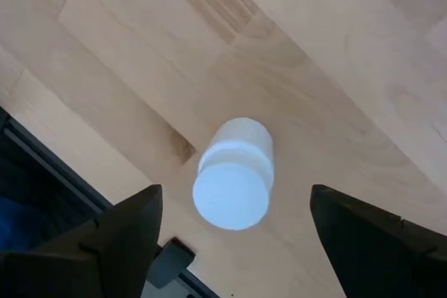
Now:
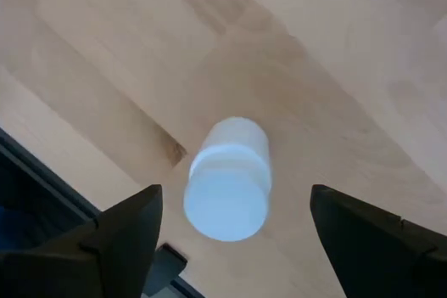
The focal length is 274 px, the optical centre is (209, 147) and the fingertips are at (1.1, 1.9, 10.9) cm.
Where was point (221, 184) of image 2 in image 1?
[227, 178]
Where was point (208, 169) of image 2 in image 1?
[215, 165]
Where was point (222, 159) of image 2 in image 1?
[229, 155]
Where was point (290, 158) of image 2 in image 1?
[293, 157]
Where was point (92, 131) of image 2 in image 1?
[107, 130]
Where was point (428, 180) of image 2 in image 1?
[427, 181]
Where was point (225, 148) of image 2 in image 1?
[231, 145]
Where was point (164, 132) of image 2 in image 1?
[175, 132]
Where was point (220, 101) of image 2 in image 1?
[227, 103]
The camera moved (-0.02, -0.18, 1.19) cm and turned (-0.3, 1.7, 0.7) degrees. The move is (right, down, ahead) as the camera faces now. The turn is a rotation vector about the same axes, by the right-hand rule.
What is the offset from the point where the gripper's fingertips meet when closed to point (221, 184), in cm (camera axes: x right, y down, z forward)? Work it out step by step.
Match in image 1: (227, 178)
Lens distortion: small
With the camera's turn undone = (227, 178) rotated by (0.3, -1.7, -0.7) degrees = (219, 176)
Shift in y = 176 - 184 = -8 px, too small to triangulate
Estimated depth: about 11.4 cm
Right of the camera = (x - centre x) * depth / focal length = (221 - 209) * 11.4 / 274 = 0.5 cm
Down from the camera = (y - centre y) * depth / focal length = (184 - 147) * 11.4 / 274 = 1.5 cm
Offset = (right, down, depth) - fingertips = (0.5, 1.5, 11.4) - (1.1, 1.9, 10.9) = (-0.6, -0.4, 0.5) cm
Would closing now pinch that exact spot? maybe
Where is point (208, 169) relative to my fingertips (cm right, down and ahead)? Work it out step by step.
Match in image 1: (215, 165)
Lens distortion: small
With the camera's turn undone = (215, 165) rotated by (0.3, -1.7, -0.7) degrees = (207, 164)
Shift in y = 164 - 169 = -5 px, too small to triangulate
Estimated depth: about 11.7 cm
Right of the camera = (x - centre x) * depth / focal length = (208 - 209) * 11.7 / 274 = 0.0 cm
Down from the camera = (y - centre y) * depth / focal length = (169 - 147) * 11.7 / 274 = 0.9 cm
Offset = (right, down, depth) - fingertips = (0.0, 0.9, 11.7) - (1.1, 1.9, 10.9) = (-1.1, -1.0, 0.8) cm
Would closing now pinch that exact spot? maybe
